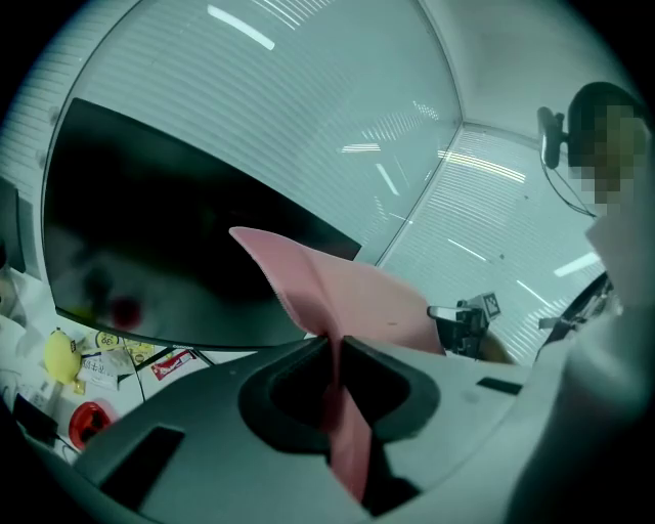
Looking through the camera, the point at (434, 146) is about 60.5 centimeters away.
Looking through the camera, the point at (388, 256) is about 80.9 centimeters away.
Looking through the camera, the point at (276, 129) is about 28.2 centimeters away.
Looking through the camera, the point at (330, 198) is about 46.5 centimeters away.
